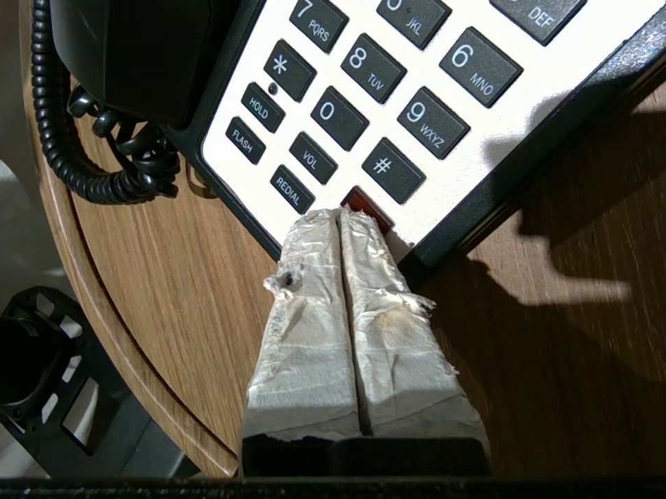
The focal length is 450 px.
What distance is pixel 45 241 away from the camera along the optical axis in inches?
19.25

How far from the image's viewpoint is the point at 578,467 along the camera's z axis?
142mm

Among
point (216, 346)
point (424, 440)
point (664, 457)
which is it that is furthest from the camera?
point (216, 346)

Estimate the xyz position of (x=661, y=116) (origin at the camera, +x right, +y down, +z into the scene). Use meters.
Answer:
(0.081, -0.033, 0.116)

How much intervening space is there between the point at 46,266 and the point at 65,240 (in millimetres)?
324

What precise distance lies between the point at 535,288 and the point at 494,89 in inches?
2.69

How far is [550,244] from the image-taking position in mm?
133

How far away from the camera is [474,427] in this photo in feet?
0.242

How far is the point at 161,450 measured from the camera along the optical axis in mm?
388

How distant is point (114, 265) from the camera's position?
0.742ft

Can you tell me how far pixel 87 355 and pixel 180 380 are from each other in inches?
11.36

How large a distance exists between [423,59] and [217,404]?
0.175m

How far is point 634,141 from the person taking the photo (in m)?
0.119

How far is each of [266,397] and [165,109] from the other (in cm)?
10.0

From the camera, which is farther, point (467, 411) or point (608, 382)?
point (608, 382)

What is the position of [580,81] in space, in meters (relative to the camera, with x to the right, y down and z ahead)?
(0.046, -0.031, 0.086)

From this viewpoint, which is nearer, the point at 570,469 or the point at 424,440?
the point at 424,440

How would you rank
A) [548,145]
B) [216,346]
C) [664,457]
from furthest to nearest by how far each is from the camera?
[216,346], [664,457], [548,145]

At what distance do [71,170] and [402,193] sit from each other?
0.592ft

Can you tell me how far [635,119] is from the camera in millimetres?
118

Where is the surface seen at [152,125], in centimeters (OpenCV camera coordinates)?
(-6.4, -4.4, 15.4)

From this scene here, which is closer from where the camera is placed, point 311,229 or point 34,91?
point 311,229

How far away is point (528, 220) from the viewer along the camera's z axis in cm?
13.4
